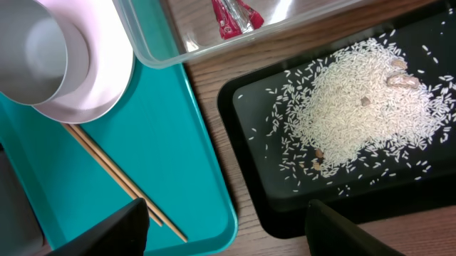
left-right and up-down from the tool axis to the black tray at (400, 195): 7.7 in to the right, then 4.2 in down
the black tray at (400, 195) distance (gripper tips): 10.2 in
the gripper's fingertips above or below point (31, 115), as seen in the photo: below
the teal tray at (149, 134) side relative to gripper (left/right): left
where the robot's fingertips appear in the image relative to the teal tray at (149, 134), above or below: below
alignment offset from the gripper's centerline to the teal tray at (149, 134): 4.0 in to the left, then 2.5 in down
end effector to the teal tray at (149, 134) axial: 7.9 in
